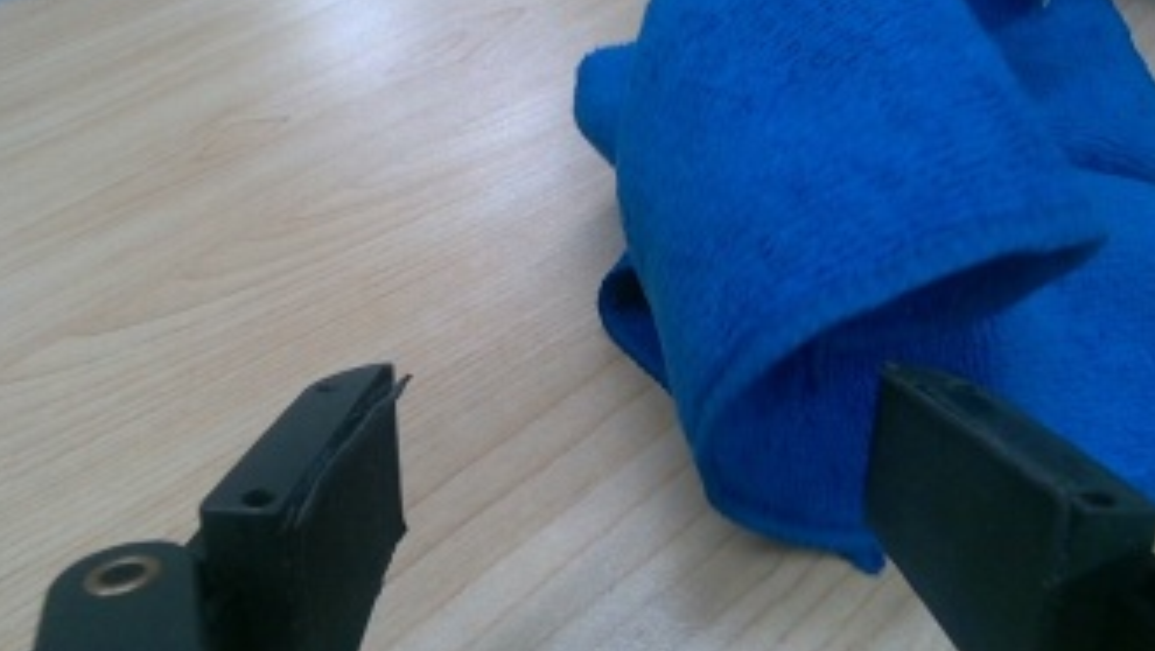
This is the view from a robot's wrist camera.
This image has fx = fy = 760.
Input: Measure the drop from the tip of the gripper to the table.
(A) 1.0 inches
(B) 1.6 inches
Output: (B) 1.6 inches
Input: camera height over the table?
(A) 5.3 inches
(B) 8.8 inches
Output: (A) 5.3 inches
